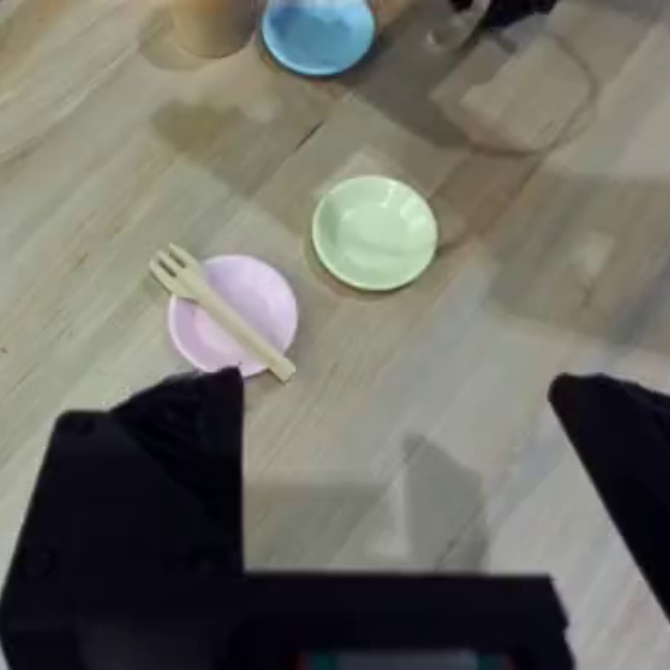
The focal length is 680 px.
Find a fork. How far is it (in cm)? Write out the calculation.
Position in the image: (224, 315)
Endpoints: (158, 251), (287, 380)
Apparent size = √((287 − 158)² + (380 − 251)²) = 182 px
Actual size ≈ 11.4 cm
Distance from the camera = focal length × actual size / apparent size = 680 × 11.4 / 182 = 42.6 cm
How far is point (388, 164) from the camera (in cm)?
45.8
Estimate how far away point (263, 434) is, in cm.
40.4
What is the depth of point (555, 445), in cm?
40.4
